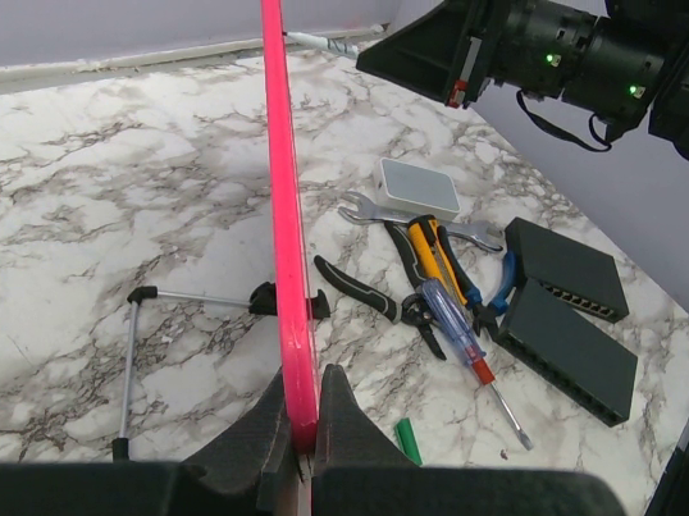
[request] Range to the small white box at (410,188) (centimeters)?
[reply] ~59.8 cm.
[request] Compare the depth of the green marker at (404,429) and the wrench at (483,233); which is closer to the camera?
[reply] The green marker.
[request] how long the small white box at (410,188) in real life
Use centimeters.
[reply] ~10.7 cm.
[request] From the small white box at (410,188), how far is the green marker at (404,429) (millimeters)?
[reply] ~300 mm.
